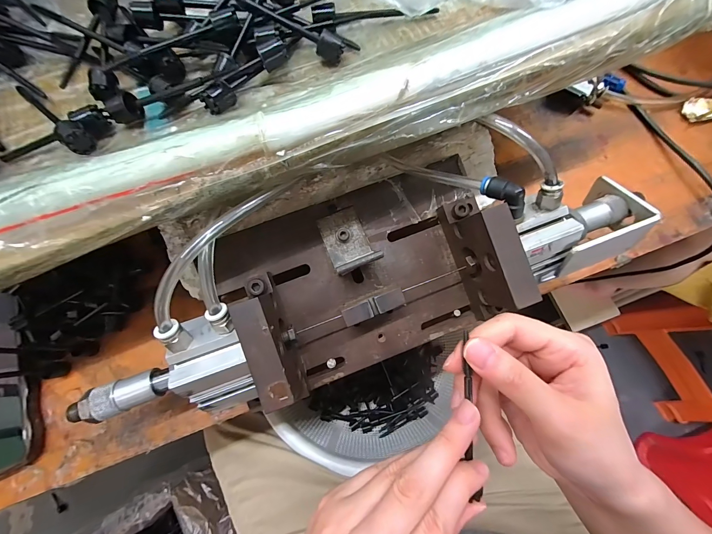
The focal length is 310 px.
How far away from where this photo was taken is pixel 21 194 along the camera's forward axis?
16.0cm

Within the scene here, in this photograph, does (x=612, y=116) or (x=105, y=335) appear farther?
(x=612, y=116)

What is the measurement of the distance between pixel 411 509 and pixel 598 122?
0.437 meters

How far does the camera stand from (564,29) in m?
0.196

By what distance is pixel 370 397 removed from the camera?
1.684 feet

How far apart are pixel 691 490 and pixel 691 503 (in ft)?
0.104

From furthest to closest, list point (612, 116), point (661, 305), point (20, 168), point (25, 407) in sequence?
point (661, 305)
point (612, 116)
point (25, 407)
point (20, 168)

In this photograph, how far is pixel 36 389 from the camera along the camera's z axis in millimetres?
275

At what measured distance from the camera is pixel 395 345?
0.875 feet

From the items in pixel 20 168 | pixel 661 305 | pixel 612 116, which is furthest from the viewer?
pixel 661 305

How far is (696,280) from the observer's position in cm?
55.3

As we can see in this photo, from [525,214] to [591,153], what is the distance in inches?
8.11

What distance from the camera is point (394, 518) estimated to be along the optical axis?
0.441 ft

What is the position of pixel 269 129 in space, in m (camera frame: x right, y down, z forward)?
(-0.048, -0.076, 0.170)

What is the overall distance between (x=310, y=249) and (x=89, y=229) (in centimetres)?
14.4

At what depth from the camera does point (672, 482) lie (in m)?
0.800

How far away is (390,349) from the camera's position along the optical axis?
0.266 metres

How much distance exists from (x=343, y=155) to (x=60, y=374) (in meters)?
0.324

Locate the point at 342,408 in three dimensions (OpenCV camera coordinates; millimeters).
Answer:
(-24, 246, 532)

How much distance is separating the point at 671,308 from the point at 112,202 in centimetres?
114.4

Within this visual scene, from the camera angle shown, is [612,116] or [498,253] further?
[612,116]

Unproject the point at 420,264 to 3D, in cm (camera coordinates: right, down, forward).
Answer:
(5.6, -0.2, 26.9)

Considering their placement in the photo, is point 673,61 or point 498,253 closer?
point 498,253
